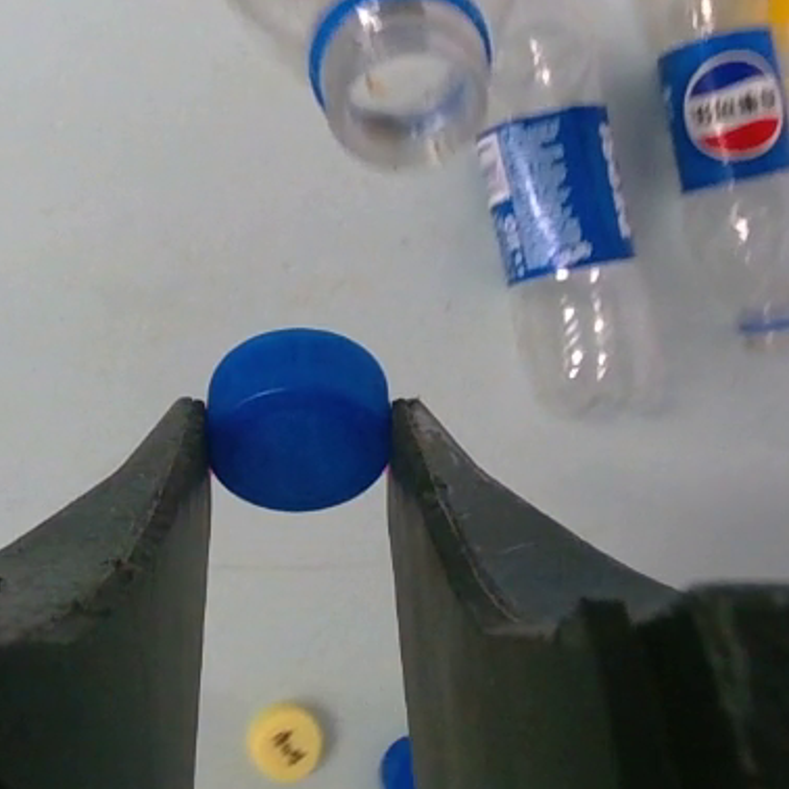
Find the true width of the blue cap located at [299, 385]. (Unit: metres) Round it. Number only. 0.03
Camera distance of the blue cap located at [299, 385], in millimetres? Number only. 131
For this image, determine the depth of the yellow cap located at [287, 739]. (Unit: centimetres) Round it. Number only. 38
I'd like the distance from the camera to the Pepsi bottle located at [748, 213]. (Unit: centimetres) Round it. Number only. 47
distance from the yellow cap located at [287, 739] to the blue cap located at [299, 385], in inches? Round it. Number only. 12
